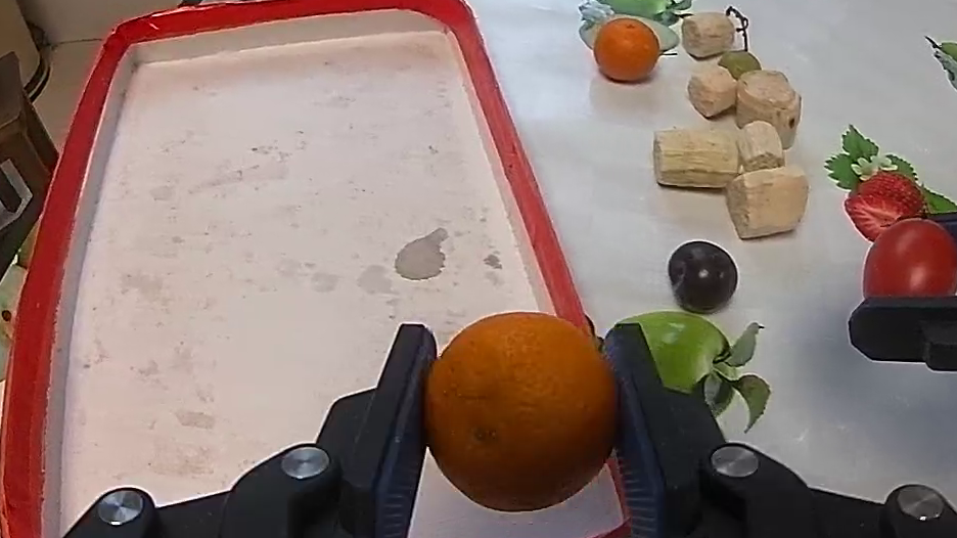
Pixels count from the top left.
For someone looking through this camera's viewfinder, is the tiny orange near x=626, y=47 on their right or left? right
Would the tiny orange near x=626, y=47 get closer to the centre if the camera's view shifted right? yes
